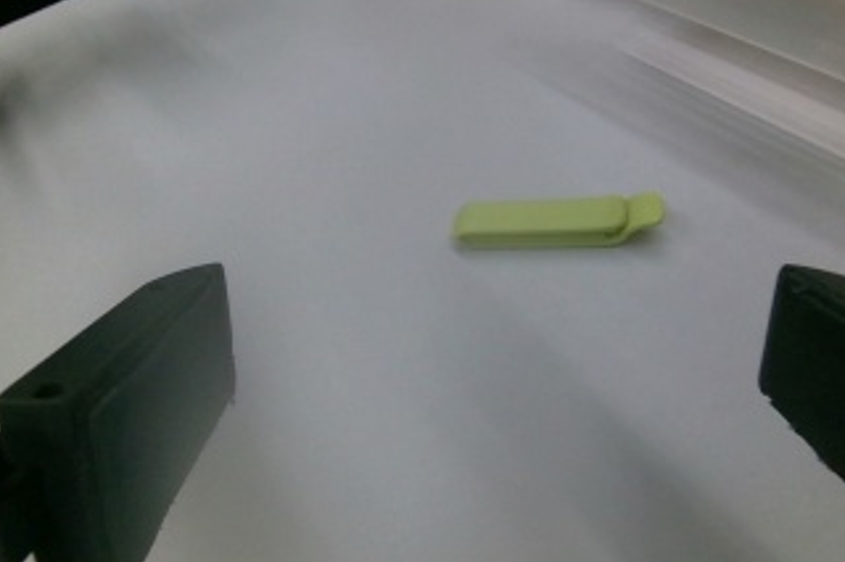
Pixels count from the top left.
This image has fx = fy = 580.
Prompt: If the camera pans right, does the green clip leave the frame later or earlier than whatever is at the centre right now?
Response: later

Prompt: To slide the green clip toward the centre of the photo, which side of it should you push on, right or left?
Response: right

